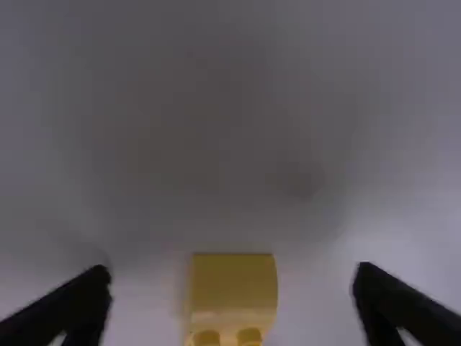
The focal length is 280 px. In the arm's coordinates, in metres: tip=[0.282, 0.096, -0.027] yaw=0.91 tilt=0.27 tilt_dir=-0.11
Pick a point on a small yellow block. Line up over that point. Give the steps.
Small yellow block: pixel (232, 292)
Where the gripper would land: (229, 257)
Gap right in the image ~ -0.001 m
Gap up in the image ~ -0.008 m
Image right, in the arm's axes = (cos(yaw), sin(yaw)) = (cos(0.91), sin(0.91)) = (0.614, 0.790)
Image up, in the arm's axes = (-sin(yaw), cos(yaw)) = (-0.790, 0.614)
Move = gap right * image right + gap up * image up = -0.001 * (0.614, 0.790) + (-0.008) * (-0.790, 0.614) = (0.006, -0.006) m
Goal = tip + move = (0.282, 0.096) + (0.006, -0.006) = (0.288, 0.090) m
Distance to move = sqrt(0.006**2 + (-0.006)**2) = 0.008 m
Lined up before the move (within 0.02 m)? 0.008 < 0.02, so yes
